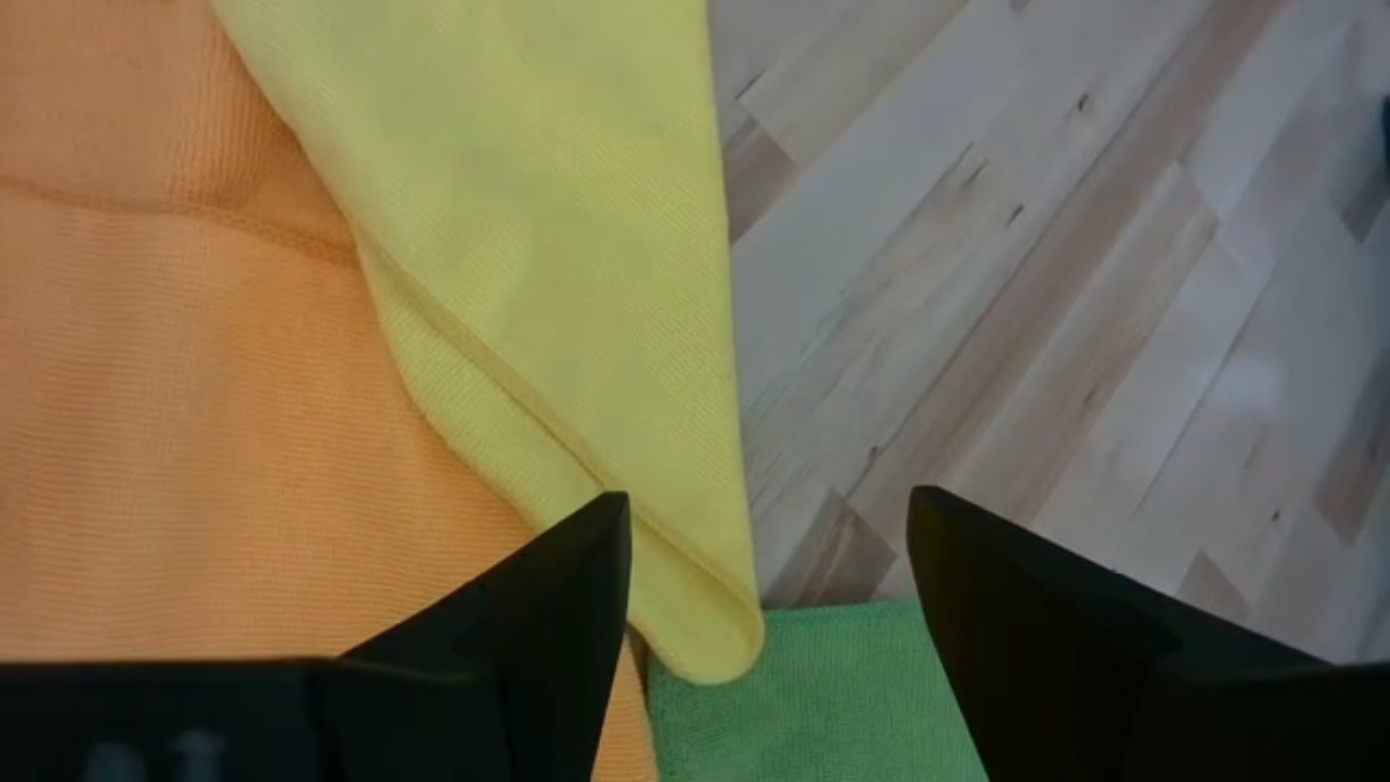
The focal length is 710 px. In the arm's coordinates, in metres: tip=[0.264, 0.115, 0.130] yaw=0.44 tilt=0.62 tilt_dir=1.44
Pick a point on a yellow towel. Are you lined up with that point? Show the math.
Yellow towel: at (500, 120)
Spot straight below the gripper: (588, 517)
Error right in the image ≈ -0.035 m
Error up in the image ≈ 0.127 m
Image right, in the arm's axes = (cos(yaw), sin(yaw)) = (cos(0.44), sin(0.44)) = (0.905, 0.426)
Image up, in the arm's axes = (-sin(yaw), cos(yaw)) = (-0.426, 0.905)
Move = error right × image right + error up × image up = -0.035 × (0.905, 0.426) + 0.127 × (-0.426, 0.905) = (-0.086, 0.100) m
Goal = tip + move = (0.264, 0.115) + (-0.086, 0.100) = (0.178, 0.215) m
Distance to move = √((-0.086)² + 0.100²) = 0.132 m
Lined up (within 0.02 m)? 0.132 ≥ 0.02, so no
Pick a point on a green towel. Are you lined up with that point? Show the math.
Green towel: at (837, 713)
Spot straight below the gripper: (588, 517)
Error right in the image ≈ 0.093 m
Error up in the image ≈ -0.070 m
Image right, in the arm's axes = (cos(yaw), sin(yaw)) = (cos(0.44), sin(0.44)) = (0.905, 0.426)
Image up, in the arm's axes = (-sin(yaw), cos(yaw)) = (-0.426, 0.905)
Move = error right × image right + error up × image up = 0.093 × (0.905, 0.426) + (-0.070) × (-0.426, 0.905) = (0.114, -0.024) m
Goal = tip + move = (0.264, 0.115) + (0.114, -0.024) = (0.378, 0.091) m
Distance to move = √(0.114² + (-0.024)²) = 0.116 m
Lined up (within 0.02 m)? 0.116 ≥ 0.02, so no
